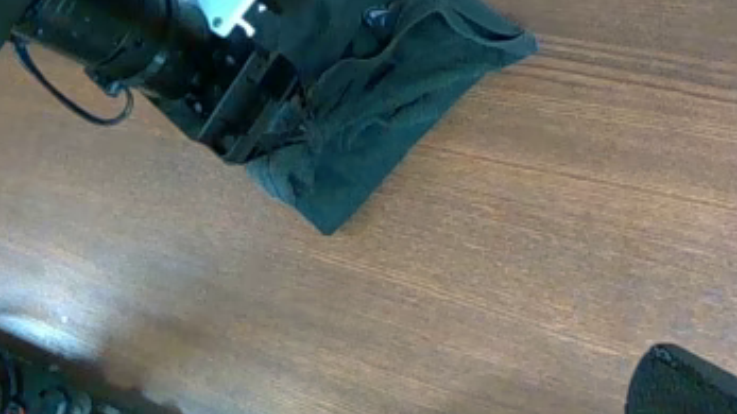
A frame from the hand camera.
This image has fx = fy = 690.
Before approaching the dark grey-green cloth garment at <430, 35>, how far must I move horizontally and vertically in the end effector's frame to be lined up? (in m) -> The in-plane displacement from the gripper axis to the dark grey-green cloth garment at <430, 35> amounts to 0.086 metres to the right and 0.078 metres down.
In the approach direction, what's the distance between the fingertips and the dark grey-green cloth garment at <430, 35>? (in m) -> 0.413 metres from the fingertips.
